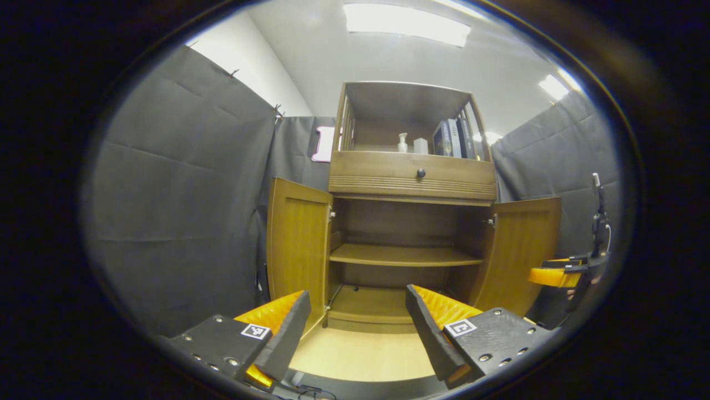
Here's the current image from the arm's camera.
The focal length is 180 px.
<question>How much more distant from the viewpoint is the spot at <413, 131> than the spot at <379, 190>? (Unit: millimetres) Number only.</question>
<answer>122</answer>
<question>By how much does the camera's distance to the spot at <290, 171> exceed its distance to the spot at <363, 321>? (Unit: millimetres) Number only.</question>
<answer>230</answer>
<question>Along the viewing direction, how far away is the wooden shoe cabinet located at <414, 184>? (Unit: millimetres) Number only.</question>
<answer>276</answer>
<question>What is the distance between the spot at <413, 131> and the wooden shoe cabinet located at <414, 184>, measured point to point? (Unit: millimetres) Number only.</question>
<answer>220</answer>
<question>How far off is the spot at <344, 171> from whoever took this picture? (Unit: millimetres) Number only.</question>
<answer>293</answer>
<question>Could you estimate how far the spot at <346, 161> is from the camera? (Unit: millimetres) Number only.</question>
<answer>294</answer>
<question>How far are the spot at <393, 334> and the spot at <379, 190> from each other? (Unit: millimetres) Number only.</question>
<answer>346</answer>
